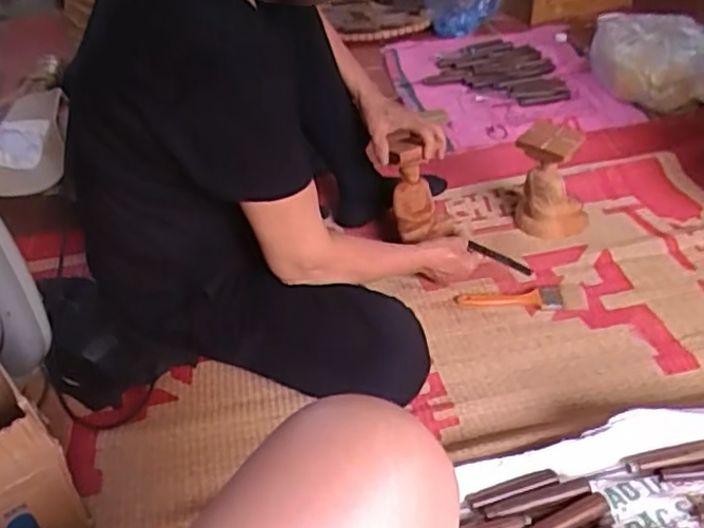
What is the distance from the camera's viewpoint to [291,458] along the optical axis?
0.339 meters

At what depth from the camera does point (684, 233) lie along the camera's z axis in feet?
3.773

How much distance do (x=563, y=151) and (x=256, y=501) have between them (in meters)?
0.863

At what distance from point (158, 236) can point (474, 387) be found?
45.5 centimetres

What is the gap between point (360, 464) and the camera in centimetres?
32.8

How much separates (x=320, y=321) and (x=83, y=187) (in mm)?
341

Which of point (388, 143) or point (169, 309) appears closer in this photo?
point (169, 309)

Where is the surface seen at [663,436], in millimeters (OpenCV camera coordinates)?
(352, 198, 774)

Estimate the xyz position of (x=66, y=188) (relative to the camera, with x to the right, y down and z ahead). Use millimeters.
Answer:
(-493, -130, 1115)

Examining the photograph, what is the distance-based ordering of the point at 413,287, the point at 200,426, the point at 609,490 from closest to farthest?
the point at 609,490, the point at 200,426, the point at 413,287

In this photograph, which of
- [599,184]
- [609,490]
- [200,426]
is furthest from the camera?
[599,184]

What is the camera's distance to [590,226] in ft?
3.813

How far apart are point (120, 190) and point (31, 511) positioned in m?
0.377

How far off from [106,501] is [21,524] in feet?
0.398

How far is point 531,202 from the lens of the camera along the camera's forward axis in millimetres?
1126

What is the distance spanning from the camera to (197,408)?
0.867m

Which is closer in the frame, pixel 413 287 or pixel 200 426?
pixel 200 426

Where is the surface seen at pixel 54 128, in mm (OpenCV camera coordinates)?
(-560, -255, 1219)

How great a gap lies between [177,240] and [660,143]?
3.425 ft

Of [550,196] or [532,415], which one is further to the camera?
[550,196]

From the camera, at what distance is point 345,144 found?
3.832 feet

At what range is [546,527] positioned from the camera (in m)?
0.708

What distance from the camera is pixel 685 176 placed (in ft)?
4.158
